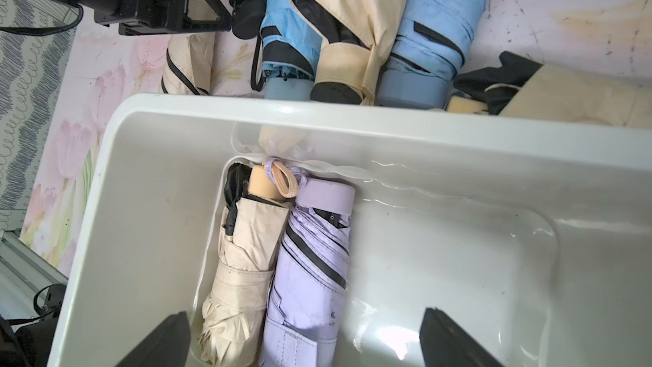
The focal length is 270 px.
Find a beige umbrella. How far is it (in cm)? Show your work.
Location: (256, 213)
Edges: (218, 264), (272, 275)
Span in pixels = √((272 - 218)² + (275 - 264)²) = 55 px
Actual span ≈ 4.8 cm
Distance = focal length × actual span / span in pixels = 270 × 4.8 / 55 = 23.6 cm
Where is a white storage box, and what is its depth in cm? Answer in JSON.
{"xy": [520, 224], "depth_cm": 19.7}
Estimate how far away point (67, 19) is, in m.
0.537
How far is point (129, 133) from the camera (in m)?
0.182
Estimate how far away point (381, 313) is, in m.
0.230
